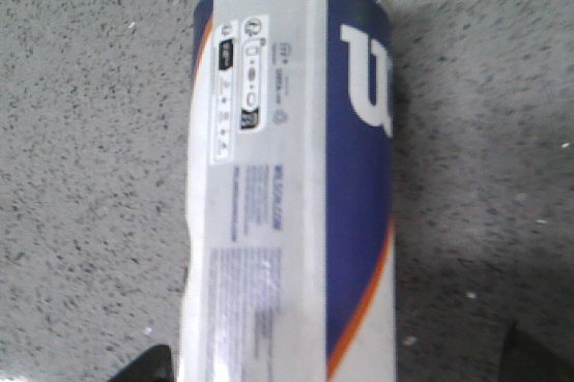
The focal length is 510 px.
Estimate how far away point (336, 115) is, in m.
0.155
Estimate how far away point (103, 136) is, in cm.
25.6
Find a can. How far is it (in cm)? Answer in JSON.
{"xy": [286, 378], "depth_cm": 14.1}
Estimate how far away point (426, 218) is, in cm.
21.4
